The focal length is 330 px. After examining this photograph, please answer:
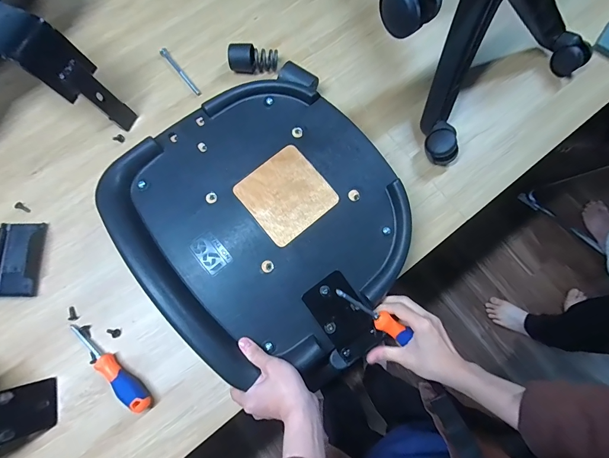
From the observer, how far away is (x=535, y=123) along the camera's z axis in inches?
26.18

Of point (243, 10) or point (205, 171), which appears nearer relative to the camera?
point (205, 171)

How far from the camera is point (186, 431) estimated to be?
530 mm

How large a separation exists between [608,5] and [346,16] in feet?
2.12

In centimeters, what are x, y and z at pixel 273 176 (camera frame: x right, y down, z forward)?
(-4.9, -8.4, 53.2)

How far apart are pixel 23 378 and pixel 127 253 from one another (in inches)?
11.86

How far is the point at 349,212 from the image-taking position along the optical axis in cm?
52.9

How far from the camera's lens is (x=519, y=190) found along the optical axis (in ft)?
4.67

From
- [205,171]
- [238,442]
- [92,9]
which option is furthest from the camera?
[238,442]

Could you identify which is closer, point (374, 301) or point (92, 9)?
point (374, 301)

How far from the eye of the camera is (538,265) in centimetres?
139.3

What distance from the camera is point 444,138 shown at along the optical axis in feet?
1.93

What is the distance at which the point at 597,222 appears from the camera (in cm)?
142.2

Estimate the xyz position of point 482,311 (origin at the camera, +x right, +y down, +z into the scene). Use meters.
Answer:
(0.717, 0.330, 1.339)

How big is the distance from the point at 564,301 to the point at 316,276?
4.535ft

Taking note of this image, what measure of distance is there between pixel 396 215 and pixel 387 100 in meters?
0.26

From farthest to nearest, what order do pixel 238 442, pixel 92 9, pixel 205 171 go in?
pixel 238 442 > pixel 92 9 > pixel 205 171

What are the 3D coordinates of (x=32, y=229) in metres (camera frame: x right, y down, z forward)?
(-0.476, 0.002, 0.583)

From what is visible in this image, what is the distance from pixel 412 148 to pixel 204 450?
130.2cm

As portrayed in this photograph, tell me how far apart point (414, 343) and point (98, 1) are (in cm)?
91.3

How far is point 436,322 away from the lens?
47.6 centimetres

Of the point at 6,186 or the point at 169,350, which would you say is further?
the point at 6,186

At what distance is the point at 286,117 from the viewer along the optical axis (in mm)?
562
